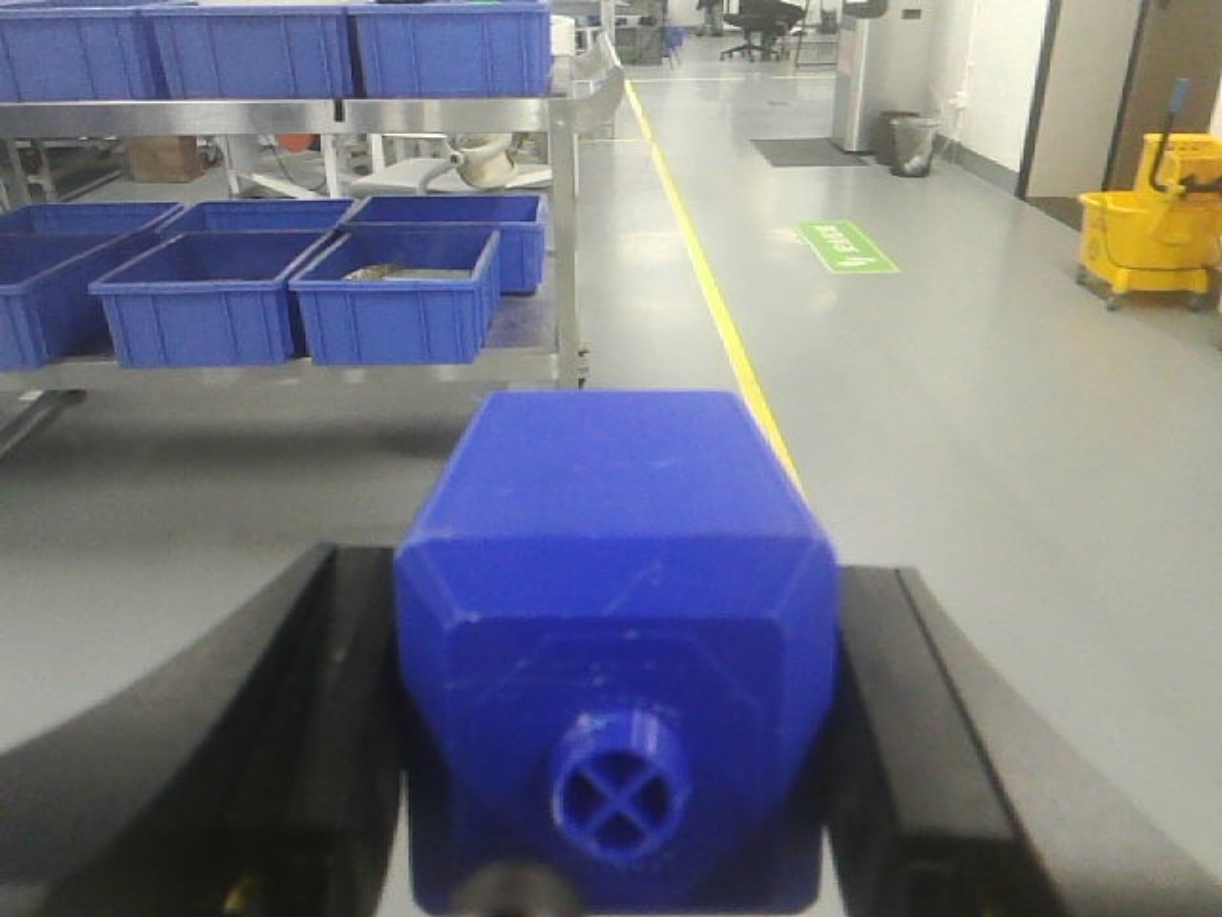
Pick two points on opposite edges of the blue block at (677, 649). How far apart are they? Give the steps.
Real span ≈ 4.2 cm
Endpoints: (400, 649), (837, 649)
Span in the image = 837 - 400 = 437 px
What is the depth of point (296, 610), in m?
0.09
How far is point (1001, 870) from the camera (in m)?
0.07
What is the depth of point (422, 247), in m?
1.94
